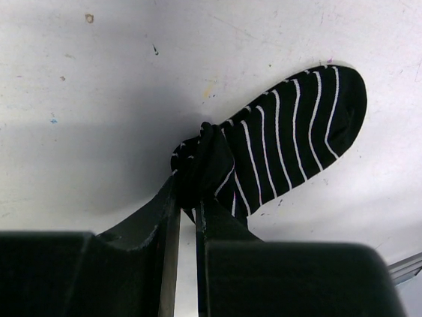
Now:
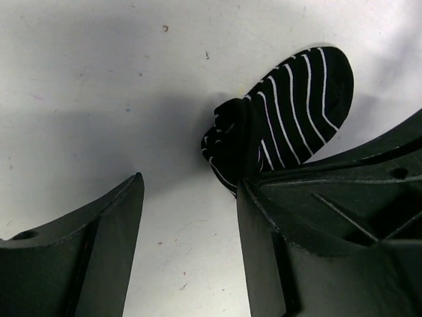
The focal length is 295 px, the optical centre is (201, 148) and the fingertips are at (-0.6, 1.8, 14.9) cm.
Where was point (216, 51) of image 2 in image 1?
[168, 44]
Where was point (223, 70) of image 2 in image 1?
[181, 67]
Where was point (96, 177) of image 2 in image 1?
[22, 197]
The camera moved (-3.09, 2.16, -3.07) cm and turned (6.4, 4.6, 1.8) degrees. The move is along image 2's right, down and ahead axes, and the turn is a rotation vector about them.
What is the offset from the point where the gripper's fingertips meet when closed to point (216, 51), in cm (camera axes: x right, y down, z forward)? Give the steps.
Same point in image 1: (168, 44)
Lens distortion: small
With the camera's turn undone = (168, 44) rotated by (-6.4, -4.6, -1.8) degrees = (142, 80)
Disparity in x = 142 - 216 = -74 px
Pixels from centre = 142 - 201 = -59 px
Depth = (focal length * move right - pixels from centre * move ahead) / disparity = (295 * (-3.09) - (-59) * (-3.07)) / (-74) = (-911.55 - 181.13) / (-74) = -1092.68 / (-74) = 14.8 cm
Right of the camera = (x - centre x) * depth / focal length = (216 - 201) * 14.8 / 295 = 0.8 cm
Down from the camera = (y - centre y) * depth / focal length = (51 - 148) * 14.8 / 295 = -4.9 cm
Offset = (right, down, depth) - fingertips = (0.8, -4.9, 14.8) - (-0.6, 1.8, 14.9) = (1.4, -6.7, -0.1) cm
Between the fingers? no
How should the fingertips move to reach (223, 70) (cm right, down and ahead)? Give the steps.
Same point in image 1: (181, 67)
Lens distortion: small
With the camera's turn undone = (181, 67) rotated by (-6.4, -4.6, -1.8) degrees = (156, 102)
Disparity in x = 156 - 223 = -67 px
Pixels from centre = 156 - 201 = -45 px
Depth = (focal length * move right - pixels from centre * move ahead) / disparity = (295 * (-3.09) - (-45) * (-3.07)) / (-67) = (-911.55 - 138.15) / (-67) = -1049.7 / (-67) = 15.7 cm
Right of the camera = (x - centre x) * depth / focal length = (223 - 201) * 15.7 / 295 = 1.2 cm
Down from the camera = (y - centre y) * depth / focal length = (70 - 148) * 15.7 / 295 = -4.2 cm
Offset = (right, down, depth) - fingertips = (1.2, -4.2, 15.7) - (-0.6, 1.8, 14.9) = (1.8, -6.0, 0.8) cm
Between the fingers? no
